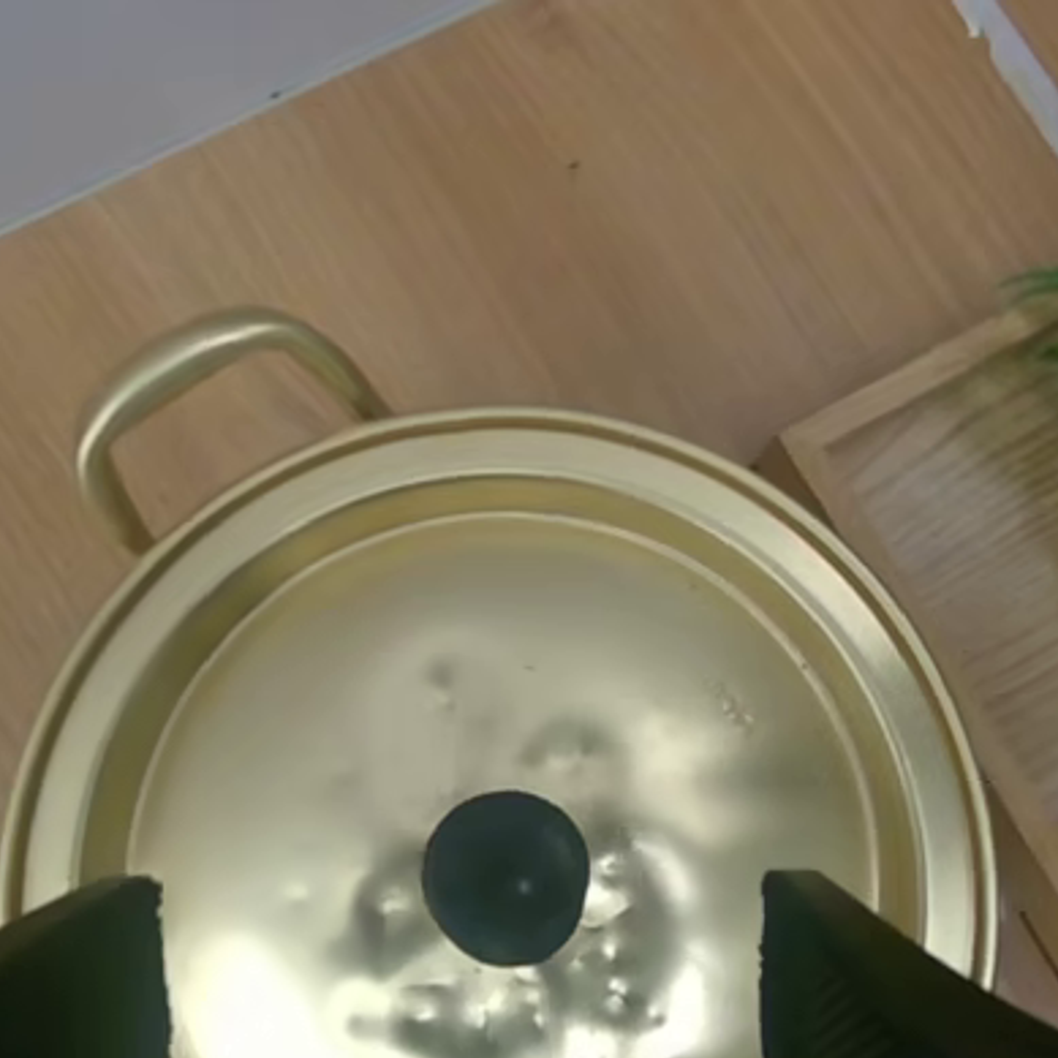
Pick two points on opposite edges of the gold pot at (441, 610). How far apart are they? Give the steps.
Physical span ≈ 17.1 cm
Edge pixels: (24, 769), (991, 953)
Span in pixels = √((991 − 24)² + (953 − 769)²) = 984 px
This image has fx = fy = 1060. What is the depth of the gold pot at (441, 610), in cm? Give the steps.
Distance = focal length × physical span / span in pixels = 1060 × 17.1 / 984 = 18.4 cm
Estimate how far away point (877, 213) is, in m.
0.29
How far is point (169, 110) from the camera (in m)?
0.27
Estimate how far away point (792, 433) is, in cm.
25.3
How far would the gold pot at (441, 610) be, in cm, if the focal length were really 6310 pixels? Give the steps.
Distance = focal length × physical span / span in pixels = 6310 × 17.1 / 984 = 109.7 cm
